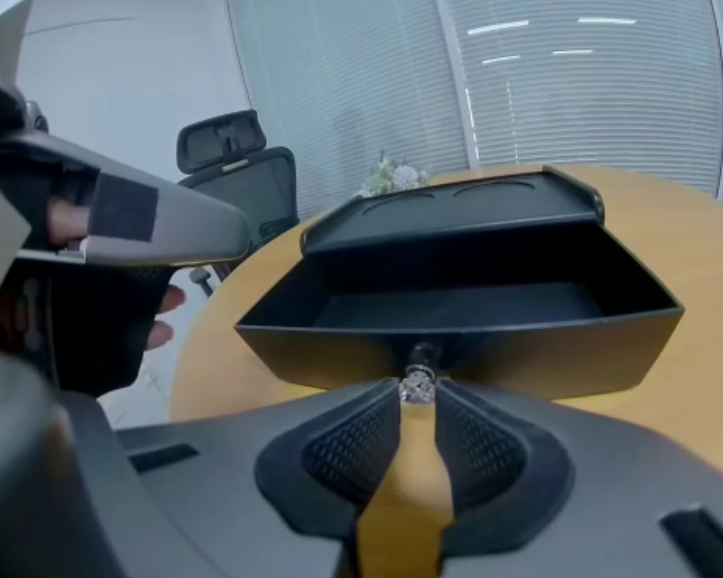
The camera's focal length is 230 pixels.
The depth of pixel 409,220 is 17.8 centimetres.
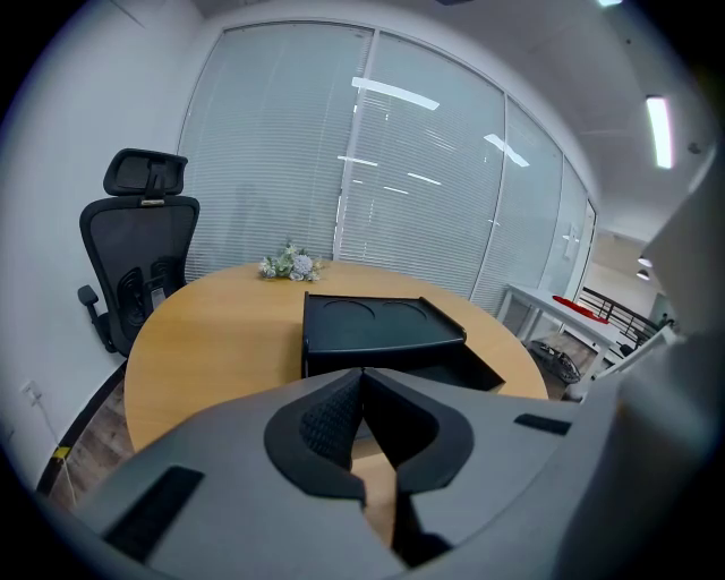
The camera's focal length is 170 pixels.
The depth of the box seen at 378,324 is 23.4 centimetres.
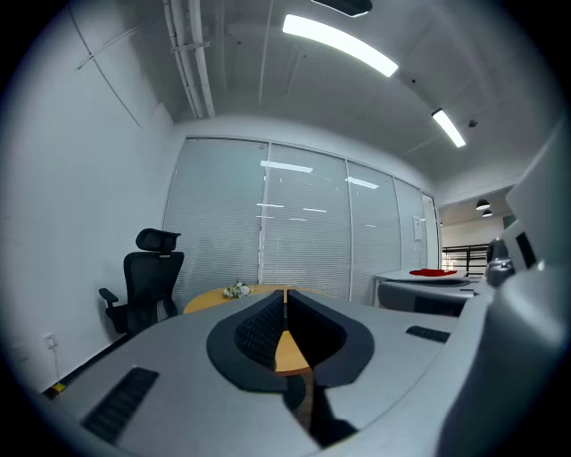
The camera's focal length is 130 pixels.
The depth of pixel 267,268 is 127.9 centimetres.
